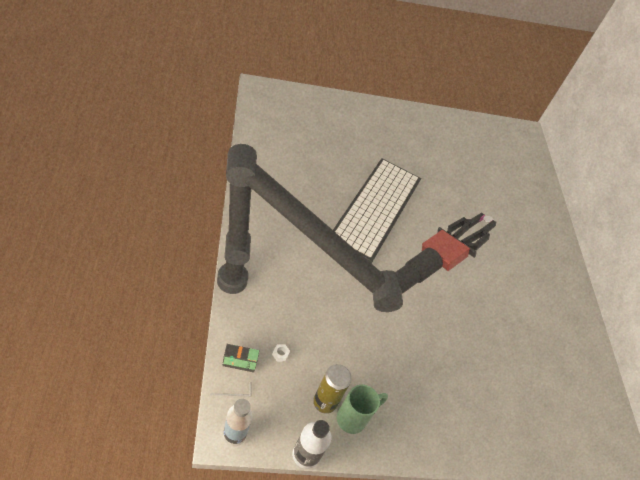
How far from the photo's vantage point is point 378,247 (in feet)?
5.22

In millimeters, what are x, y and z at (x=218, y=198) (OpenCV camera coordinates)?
(-452, -185, 2762)

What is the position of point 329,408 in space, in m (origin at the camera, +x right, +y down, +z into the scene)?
(0.020, 0.348, 1.281)

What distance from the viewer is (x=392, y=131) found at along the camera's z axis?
1897 mm

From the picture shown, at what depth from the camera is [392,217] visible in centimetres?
165.9

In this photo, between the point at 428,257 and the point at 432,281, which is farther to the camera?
the point at 432,281

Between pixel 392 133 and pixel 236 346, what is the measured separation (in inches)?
35.35

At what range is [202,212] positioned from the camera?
2.70 metres

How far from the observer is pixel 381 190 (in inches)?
67.53

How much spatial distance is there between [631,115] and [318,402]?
3.581ft

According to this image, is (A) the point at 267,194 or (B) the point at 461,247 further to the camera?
(B) the point at 461,247

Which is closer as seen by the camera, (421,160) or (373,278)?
(373,278)

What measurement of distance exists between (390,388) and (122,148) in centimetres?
194.4

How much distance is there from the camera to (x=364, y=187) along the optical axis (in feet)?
5.61

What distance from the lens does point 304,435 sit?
115.6cm

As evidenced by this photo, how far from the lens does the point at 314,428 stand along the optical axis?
1.13 metres

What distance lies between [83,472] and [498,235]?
4.860 feet
